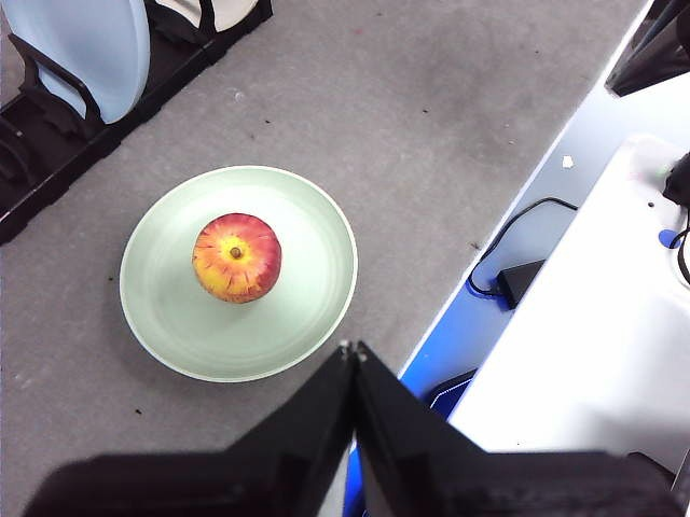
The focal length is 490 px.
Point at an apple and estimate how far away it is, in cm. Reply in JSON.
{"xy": [235, 257], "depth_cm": 38.5}
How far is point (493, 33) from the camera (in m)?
0.573
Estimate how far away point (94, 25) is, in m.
0.447
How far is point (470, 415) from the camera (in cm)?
39.1
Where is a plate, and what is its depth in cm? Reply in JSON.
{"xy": [209, 338], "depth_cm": 41.5}
